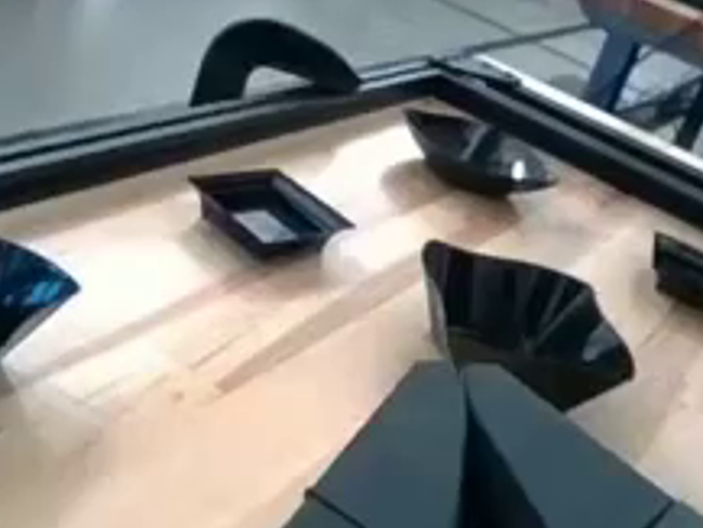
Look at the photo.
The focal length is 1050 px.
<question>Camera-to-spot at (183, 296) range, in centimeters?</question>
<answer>roughly 44.4 cm</answer>
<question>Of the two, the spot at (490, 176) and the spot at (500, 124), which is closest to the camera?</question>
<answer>the spot at (490, 176)</answer>
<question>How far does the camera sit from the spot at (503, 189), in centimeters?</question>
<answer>roughly 65.4 cm</answer>
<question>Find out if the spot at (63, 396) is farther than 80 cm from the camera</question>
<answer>no</answer>
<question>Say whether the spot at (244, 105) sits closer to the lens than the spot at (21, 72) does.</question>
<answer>yes</answer>
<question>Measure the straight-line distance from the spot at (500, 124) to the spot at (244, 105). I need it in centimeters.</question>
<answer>roughly 25.0 cm</answer>
